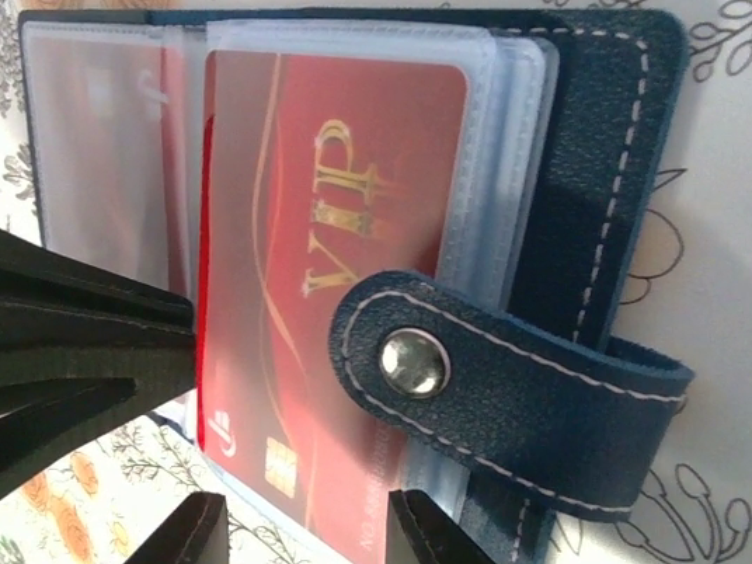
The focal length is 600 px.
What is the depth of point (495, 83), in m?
0.07
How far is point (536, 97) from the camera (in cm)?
7.4
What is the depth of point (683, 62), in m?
0.07
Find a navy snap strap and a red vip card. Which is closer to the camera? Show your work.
Navy snap strap: at (550, 411), depth: about 7.1 cm
Red vip card: at (336, 128), depth: about 9.1 cm
Comparison: 7.1 < 9.1
Answer: navy snap strap
